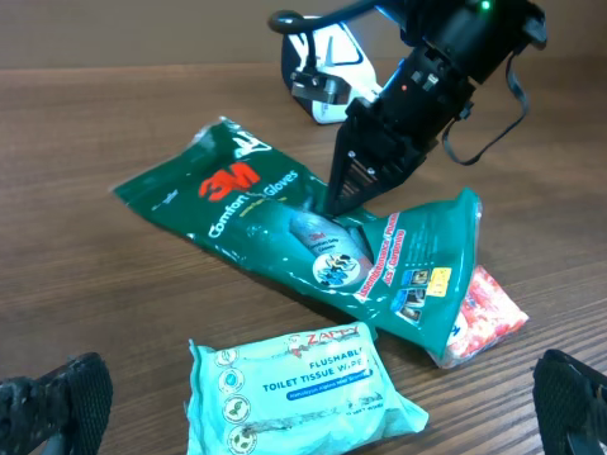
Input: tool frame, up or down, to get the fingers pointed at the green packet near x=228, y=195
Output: Down.
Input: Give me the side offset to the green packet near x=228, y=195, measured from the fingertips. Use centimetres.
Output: 8.2 cm left.
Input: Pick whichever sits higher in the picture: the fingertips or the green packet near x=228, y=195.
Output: The green packet near x=228, y=195.
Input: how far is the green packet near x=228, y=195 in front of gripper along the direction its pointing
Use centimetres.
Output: 26.1 cm.
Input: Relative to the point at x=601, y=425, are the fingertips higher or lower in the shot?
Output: Higher.
